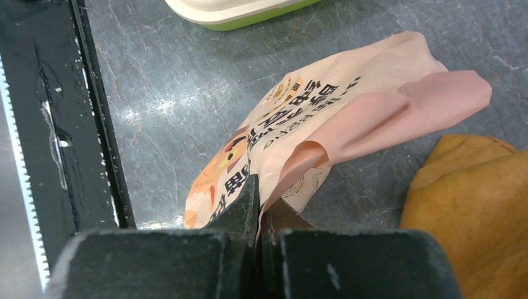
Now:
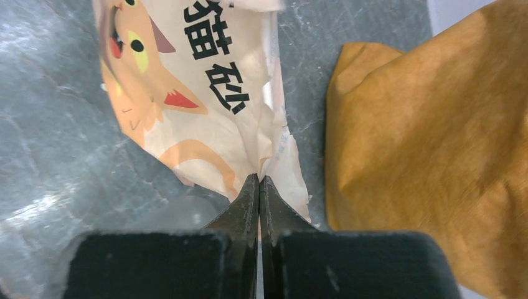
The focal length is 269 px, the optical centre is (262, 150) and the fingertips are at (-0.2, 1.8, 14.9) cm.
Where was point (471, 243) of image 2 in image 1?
out of view
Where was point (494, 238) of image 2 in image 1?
out of view
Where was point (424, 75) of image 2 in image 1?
[501, 190]
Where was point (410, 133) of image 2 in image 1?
[471, 248]
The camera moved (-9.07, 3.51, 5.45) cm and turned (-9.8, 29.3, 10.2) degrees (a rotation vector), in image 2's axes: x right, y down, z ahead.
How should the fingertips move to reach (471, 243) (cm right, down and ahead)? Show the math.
In image 1: out of view, so can't triangulate
Depth ≈ 18.2 cm
Right of the camera ≈ 14.3 cm
Down from the camera ≈ 6.4 cm
From the fingertips = (right, down, depth) - fingertips = (14.3, 6.4, 18.2) - (-0.2, 1.8, 14.9) = (14.5, 4.6, 3.3) cm
Between the fingers? no
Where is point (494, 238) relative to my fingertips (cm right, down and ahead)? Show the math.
In image 1: out of view, so can't triangulate
Depth ≈ 17.0 cm
Right of the camera = (x - centre x) · depth / focal length = (494 - 262) · 17.0 / 269 = 14.7 cm
Down from the camera = (y - centre y) · depth / focal length = (238 - 150) · 17.0 / 269 = 5.6 cm
From the fingertips = (right, down, depth) - fingertips = (14.7, 5.6, 17.0) - (-0.2, 1.8, 14.9) = (14.9, 3.8, 2.1) cm
Between the fingers? no
